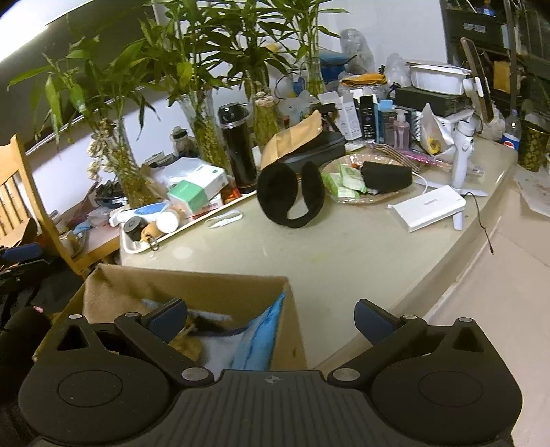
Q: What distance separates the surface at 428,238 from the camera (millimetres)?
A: 445
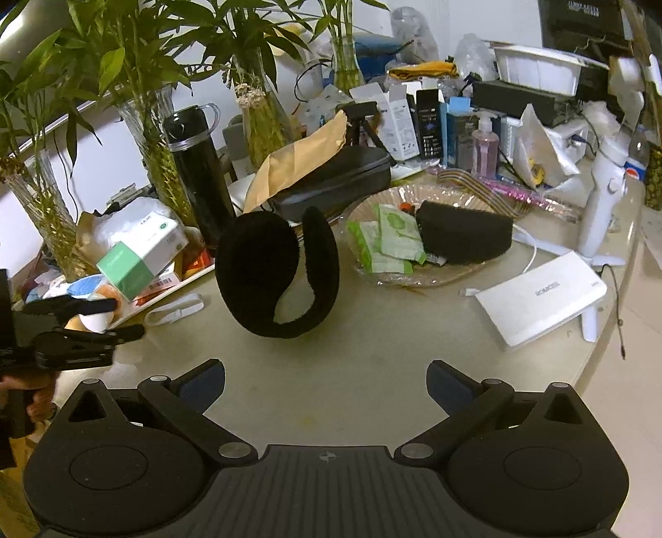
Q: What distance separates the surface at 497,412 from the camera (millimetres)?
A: 71
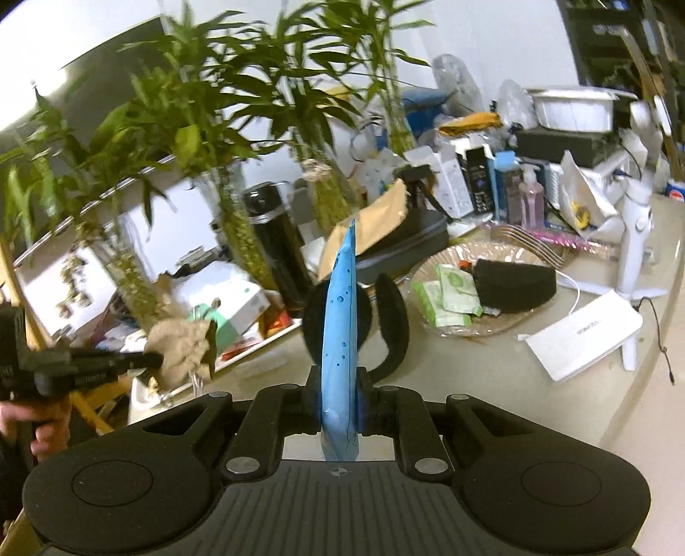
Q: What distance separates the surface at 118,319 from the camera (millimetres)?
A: 803
